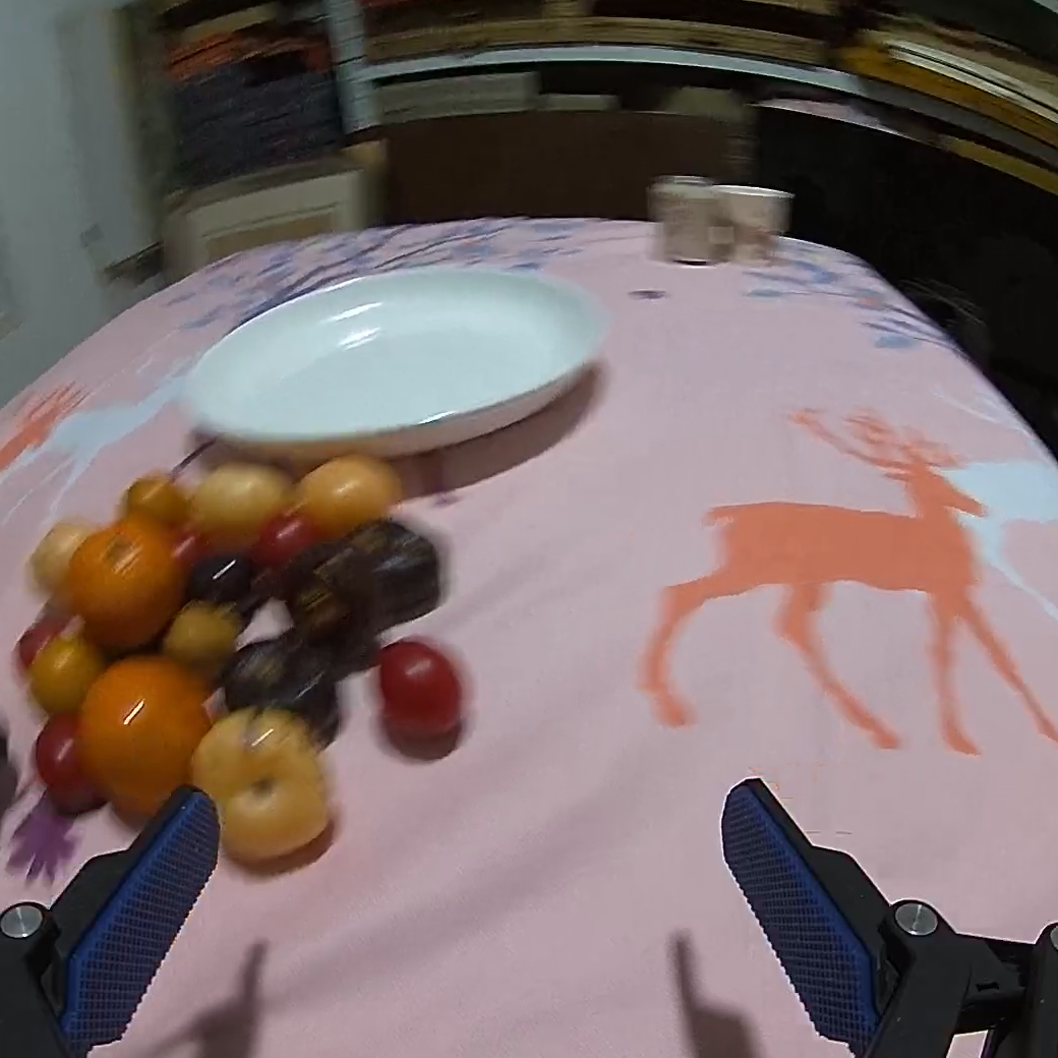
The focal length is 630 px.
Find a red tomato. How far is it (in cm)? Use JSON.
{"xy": [421, 692], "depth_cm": 18.3}
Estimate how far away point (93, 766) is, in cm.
15.6
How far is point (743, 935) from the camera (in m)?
0.137
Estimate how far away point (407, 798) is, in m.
0.179
